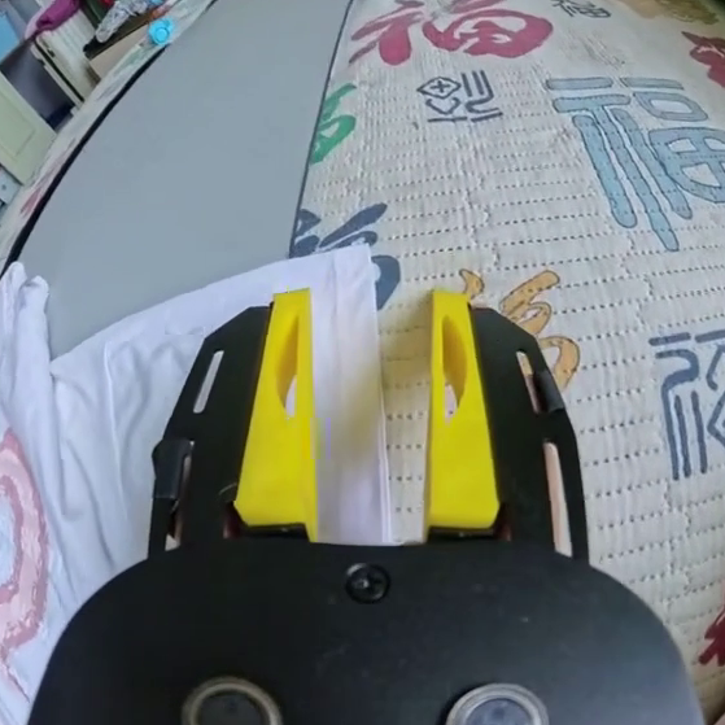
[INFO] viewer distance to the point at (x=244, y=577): 0.051 meters.
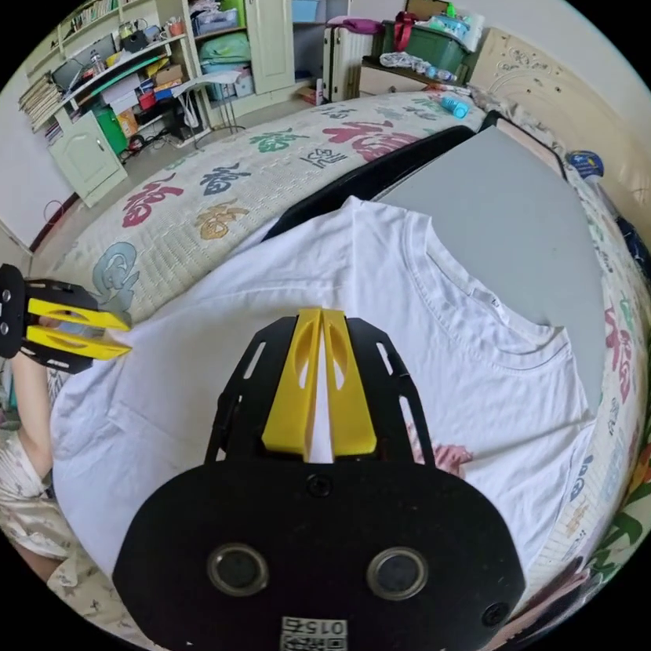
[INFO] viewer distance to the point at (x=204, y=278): 0.241 meters.
